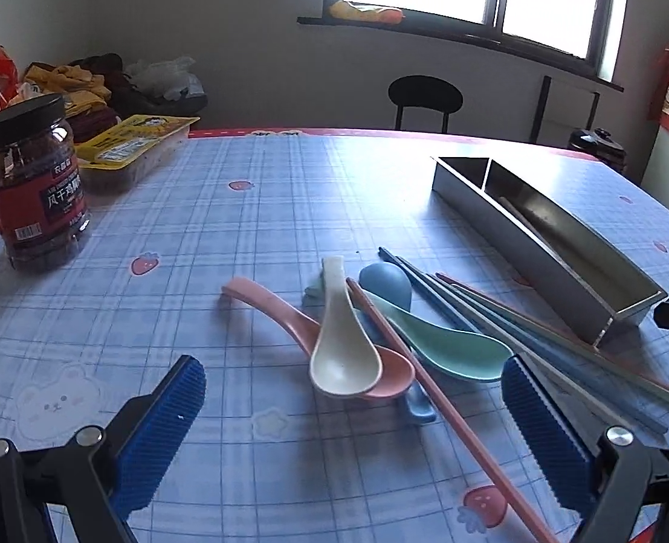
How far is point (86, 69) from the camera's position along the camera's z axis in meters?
0.78

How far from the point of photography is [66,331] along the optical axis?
21.3cm

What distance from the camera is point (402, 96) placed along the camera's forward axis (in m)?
1.10

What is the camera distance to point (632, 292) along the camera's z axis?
254mm

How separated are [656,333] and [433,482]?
0.855 ft

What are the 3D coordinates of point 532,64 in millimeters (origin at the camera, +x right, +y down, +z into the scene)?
(819, -861, 1215)

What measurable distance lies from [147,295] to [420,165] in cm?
38.6

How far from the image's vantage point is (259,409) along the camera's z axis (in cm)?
19.0

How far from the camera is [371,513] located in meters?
0.15

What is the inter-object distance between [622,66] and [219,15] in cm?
183.0

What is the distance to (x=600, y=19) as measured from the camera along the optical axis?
3.843 ft

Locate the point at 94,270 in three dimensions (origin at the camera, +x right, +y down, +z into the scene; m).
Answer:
(-0.202, 0.002, 0.267)

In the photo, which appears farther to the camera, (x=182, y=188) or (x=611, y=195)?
(x=611, y=195)

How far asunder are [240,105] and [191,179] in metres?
0.90

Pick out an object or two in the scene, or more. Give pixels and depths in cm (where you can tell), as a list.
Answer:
- cream spoon (342, 345): 20.3 cm
- jar (33, 188)
- pink chopstick (450, 412): 17.6 cm

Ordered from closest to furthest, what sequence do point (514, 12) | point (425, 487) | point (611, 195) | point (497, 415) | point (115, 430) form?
point (115, 430) → point (425, 487) → point (497, 415) → point (611, 195) → point (514, 12)

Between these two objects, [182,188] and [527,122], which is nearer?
[182,188]

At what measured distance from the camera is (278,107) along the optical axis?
47.36 inches
